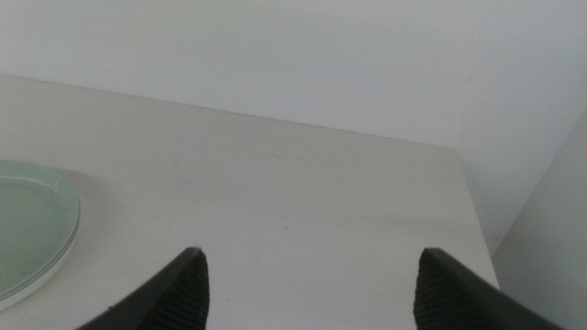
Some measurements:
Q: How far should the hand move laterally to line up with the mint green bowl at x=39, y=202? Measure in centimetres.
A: 28.1 cm to the left
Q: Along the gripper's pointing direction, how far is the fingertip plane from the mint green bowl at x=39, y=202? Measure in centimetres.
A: roughly 30.6 cm
